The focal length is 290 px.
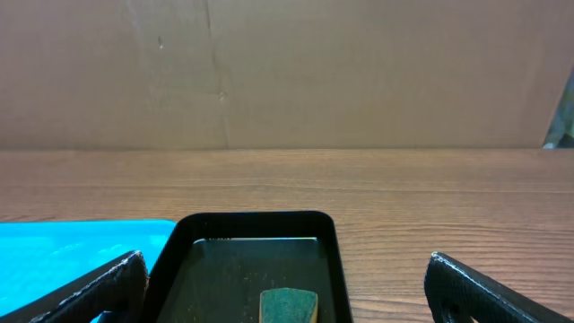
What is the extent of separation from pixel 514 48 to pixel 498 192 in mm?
267

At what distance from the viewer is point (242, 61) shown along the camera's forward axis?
559 millimetres

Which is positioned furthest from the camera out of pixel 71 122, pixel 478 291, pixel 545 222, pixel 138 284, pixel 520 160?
pixel 71 122

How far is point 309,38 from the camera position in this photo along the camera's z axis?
20.89 inches

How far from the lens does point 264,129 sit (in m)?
0.625

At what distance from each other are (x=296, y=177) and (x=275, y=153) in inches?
4.49

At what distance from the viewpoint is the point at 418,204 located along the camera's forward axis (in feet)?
1.435

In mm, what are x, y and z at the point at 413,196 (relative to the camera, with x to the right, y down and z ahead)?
(204, 56, 458)

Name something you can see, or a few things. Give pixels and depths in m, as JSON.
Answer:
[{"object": "cardboard wall", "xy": [287, 72], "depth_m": 0.563}]

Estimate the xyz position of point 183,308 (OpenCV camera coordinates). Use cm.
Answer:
(-10.1, 14.8, 28.9)

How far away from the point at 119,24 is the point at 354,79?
1.497 feet

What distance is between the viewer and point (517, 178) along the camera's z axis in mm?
491

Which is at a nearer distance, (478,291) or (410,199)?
(478,291)

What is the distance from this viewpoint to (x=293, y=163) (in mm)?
576

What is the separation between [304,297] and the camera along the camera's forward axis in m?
0.262

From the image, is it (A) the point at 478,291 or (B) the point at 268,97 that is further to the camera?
(B) the point at 268,97

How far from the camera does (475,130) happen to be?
593mm

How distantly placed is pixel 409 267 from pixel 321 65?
383 mm
